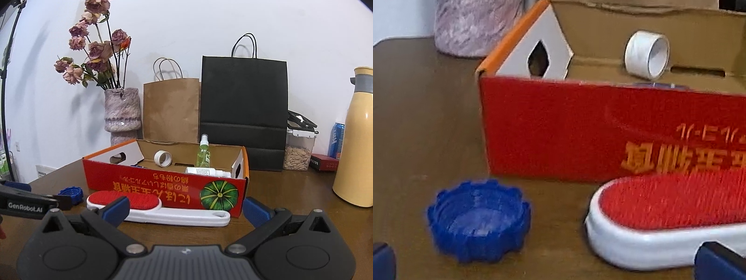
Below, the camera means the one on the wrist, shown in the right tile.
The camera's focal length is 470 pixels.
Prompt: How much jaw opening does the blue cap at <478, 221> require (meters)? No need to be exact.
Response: I'd estimate 0.05m.

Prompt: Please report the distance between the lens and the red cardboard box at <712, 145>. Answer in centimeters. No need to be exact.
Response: It's roughly 27cm from the lens.

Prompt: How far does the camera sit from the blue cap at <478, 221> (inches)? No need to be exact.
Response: 10in from the camera.

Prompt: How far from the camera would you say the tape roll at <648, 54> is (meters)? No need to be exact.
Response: 0.43m from the camera.

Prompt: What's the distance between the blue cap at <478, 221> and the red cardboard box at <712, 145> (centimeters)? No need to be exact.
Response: It's about 14cm.

